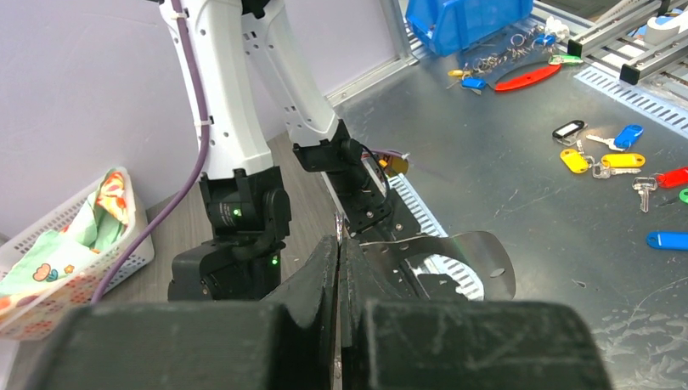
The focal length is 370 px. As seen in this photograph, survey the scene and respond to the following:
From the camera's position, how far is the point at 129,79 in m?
0.717

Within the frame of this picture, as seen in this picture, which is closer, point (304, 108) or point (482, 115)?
point (304, 108)

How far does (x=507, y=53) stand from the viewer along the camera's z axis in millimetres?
728

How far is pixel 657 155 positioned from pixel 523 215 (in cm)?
19.2

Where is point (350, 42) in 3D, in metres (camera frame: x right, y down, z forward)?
(0.014, -0.338, 0.813)

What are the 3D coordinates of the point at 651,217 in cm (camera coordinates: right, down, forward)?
(37.4, 2.7, 44.3)

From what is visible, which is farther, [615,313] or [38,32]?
[38,32]

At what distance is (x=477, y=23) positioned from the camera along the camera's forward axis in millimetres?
759

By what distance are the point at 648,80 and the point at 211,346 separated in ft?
2.453

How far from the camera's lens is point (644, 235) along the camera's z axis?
1.419 ft

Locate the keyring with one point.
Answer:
(340, 227)

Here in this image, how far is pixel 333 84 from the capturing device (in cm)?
86.3

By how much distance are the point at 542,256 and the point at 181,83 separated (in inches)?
28.37

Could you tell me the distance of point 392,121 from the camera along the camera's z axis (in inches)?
28.99

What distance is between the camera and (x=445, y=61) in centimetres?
79.3

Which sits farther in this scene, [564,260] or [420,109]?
[420,109]

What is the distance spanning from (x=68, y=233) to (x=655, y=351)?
902 millimetres

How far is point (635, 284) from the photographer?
1.327ft
